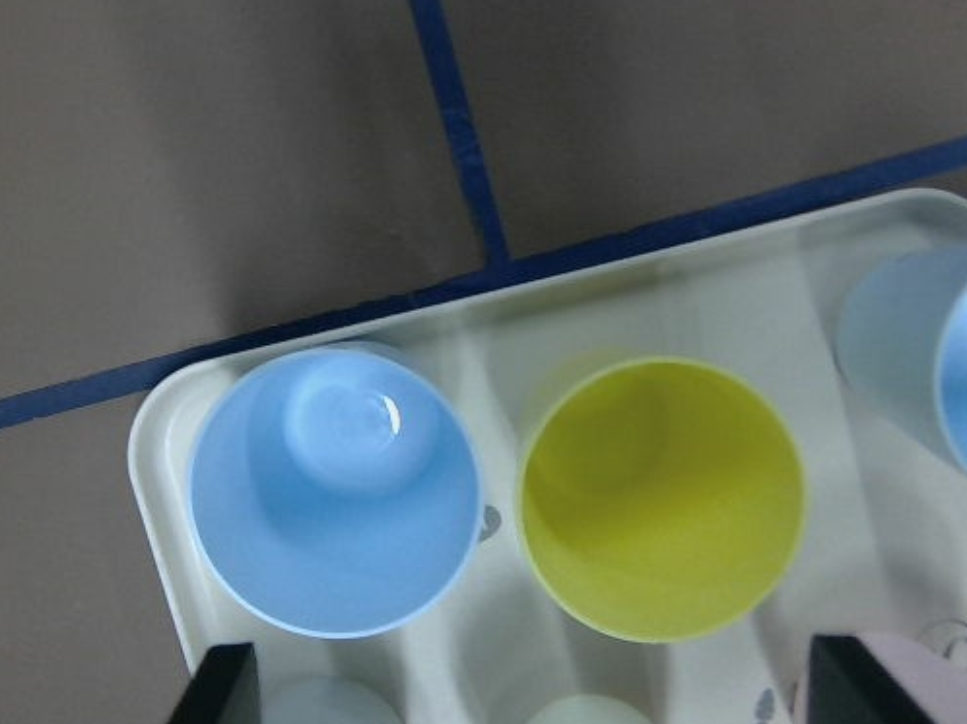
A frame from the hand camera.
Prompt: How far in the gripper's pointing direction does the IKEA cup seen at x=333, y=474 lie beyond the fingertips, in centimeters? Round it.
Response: 14 centimeters

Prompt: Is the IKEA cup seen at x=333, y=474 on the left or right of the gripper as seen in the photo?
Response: Left

